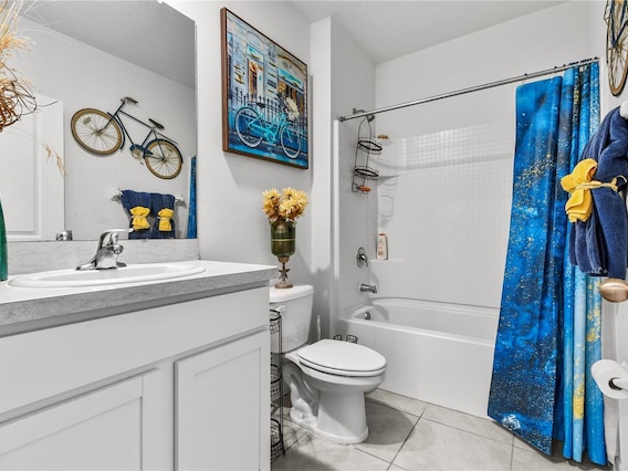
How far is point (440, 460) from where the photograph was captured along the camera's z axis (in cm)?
152

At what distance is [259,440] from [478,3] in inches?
111

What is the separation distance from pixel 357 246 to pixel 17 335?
7.19ft

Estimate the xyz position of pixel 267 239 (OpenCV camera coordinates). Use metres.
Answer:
(-0.28, 0.02, 1.99)

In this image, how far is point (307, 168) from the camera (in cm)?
232

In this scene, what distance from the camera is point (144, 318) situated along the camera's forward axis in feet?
2.72

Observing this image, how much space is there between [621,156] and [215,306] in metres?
1.36

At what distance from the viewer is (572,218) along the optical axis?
120 centimetres

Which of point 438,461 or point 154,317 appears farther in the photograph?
point 438,461

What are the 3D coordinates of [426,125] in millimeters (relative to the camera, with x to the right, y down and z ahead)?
(933, -914, 2766)

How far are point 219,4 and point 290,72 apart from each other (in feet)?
1.85

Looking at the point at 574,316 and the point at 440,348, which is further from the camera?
the point at 440,348

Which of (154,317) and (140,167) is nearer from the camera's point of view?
(154,317)

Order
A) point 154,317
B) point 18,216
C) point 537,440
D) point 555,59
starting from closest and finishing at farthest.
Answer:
point 154,317 → point 18,216 → point 537,440 → point 555,59

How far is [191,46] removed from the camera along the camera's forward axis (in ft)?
5.15

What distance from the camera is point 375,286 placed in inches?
106

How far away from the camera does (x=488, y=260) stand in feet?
8.21

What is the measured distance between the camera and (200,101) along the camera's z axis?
162 centimetres

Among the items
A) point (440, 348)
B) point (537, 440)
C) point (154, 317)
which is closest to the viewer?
point (154, 317)

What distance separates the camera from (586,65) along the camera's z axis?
1.62m

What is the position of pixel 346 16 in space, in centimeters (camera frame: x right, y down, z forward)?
(22, -151, 229)

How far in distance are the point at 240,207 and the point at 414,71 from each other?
201 cm

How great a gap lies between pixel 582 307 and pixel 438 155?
157cm
